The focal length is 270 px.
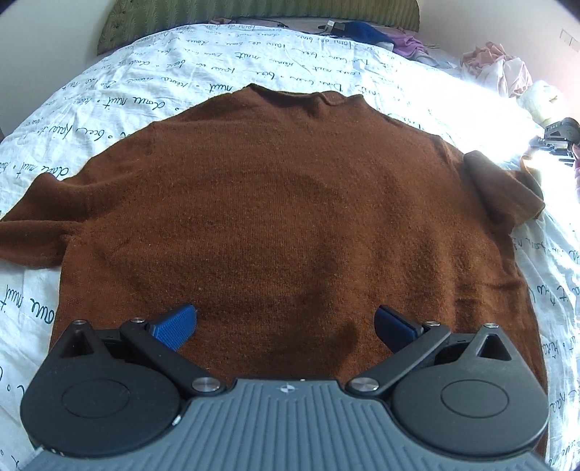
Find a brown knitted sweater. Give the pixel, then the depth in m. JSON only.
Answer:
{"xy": [283, 202], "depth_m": 0.208}

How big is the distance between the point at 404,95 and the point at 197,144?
1.205 ft

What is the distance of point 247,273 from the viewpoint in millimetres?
170

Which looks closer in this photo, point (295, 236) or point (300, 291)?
point (300, 291)

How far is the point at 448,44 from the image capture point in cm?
133.0

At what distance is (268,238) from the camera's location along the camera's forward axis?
18.7 cm

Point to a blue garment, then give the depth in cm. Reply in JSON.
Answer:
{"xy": [362, 30], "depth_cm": 75.6}

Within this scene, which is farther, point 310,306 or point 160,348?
point 310,306

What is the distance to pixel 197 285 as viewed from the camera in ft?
0.524

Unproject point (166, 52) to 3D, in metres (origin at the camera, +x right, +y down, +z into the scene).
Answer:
(-0.214, -0.344, 0.361)

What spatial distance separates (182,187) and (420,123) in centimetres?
34.6

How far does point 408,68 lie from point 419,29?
6.176 feet

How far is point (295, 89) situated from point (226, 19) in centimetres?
80.6

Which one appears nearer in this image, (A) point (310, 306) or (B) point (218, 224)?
(A) point (310, 306)

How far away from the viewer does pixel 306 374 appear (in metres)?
0.135

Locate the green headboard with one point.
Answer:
[253, 9]

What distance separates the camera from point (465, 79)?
2.416 feet

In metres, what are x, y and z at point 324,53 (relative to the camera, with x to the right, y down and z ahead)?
(0.076, -0.373, 0.434)

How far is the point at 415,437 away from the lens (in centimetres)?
4.0

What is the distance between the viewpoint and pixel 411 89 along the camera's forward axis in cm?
40.8

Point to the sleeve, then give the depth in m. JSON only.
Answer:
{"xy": [504, 195], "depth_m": 0.233}
